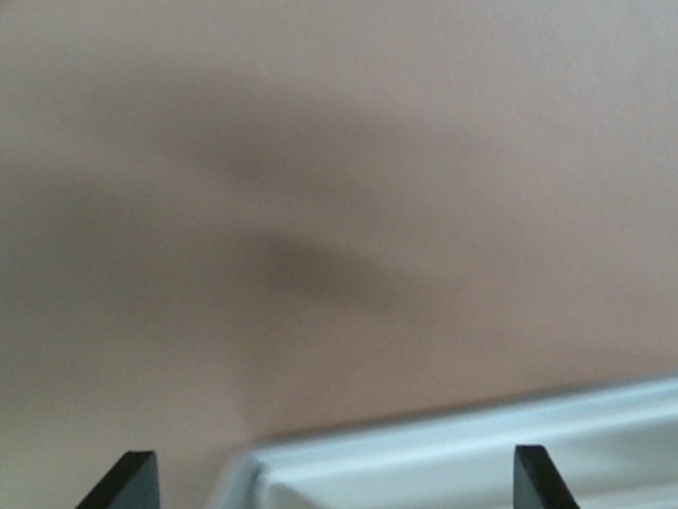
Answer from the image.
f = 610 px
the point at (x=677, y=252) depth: 297 mm.
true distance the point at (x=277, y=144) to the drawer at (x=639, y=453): 244 mm.
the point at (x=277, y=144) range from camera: 311 mm.
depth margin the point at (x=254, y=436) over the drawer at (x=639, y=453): 70 mm.
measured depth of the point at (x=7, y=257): 359 mm.
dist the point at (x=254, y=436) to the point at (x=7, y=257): 177 mm.
